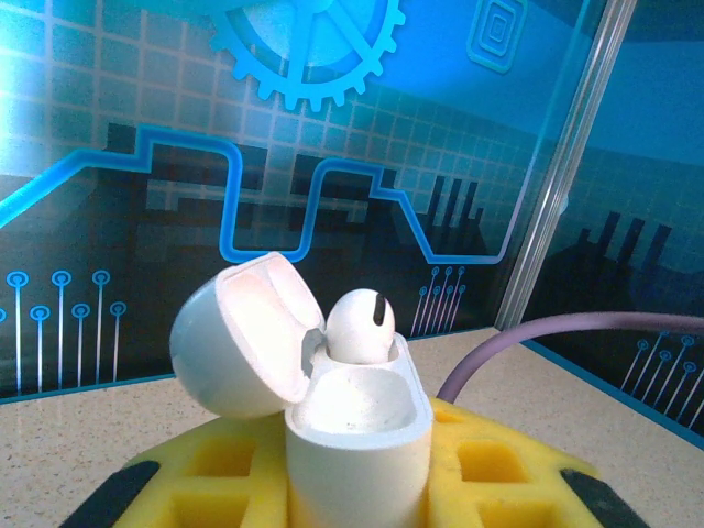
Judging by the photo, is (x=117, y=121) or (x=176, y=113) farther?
(x=176, y=113)

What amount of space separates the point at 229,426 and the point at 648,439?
765 mm

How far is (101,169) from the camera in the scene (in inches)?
17.11

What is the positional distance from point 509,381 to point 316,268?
1.232 feet

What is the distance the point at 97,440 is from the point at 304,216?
0.35 m

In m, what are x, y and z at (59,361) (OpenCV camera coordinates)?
(-0.328, 0.110, 0.476)

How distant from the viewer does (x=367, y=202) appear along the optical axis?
64.6 cm

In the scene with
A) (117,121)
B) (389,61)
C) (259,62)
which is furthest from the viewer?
(389,61)

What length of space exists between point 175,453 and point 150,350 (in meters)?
0.53

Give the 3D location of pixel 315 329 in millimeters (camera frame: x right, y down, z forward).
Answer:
(-7, 13, 85)

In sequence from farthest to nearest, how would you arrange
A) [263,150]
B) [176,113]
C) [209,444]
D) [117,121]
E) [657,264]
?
[657,264] → [263,150] → [176,113] → [117,121] → [209,444]

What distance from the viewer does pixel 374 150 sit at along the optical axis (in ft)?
2.02

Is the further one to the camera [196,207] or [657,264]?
[657,264]

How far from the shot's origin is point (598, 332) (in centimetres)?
81.8

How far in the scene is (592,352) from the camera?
830mm

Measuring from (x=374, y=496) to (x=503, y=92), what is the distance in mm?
781

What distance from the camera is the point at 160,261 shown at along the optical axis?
50.2 cm

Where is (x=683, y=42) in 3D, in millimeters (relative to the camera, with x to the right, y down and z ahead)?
(553, -369, 708)

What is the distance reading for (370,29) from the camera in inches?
21.54

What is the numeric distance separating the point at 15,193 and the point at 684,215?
92.6 centimetres

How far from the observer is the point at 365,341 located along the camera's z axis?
83 millimetres

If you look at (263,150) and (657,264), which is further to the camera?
(657,264)

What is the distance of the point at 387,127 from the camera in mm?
617
